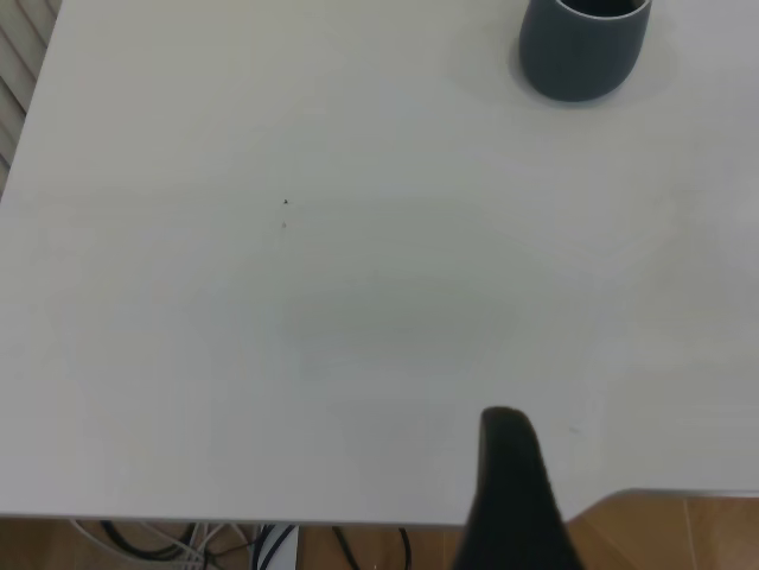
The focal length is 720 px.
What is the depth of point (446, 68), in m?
0.615
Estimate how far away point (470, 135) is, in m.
0.586
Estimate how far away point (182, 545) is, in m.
1.255
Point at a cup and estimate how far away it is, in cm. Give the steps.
Pixel: (581, 54)
Edges: (518, 51), (639, 51)
Span in pixels = 639 - 518 = 121 px
Actual span ≈ 9.3 cm
Distance = focal length · actual span / span in pixels = 720 · 9.3 / 121 = 55.3 cm
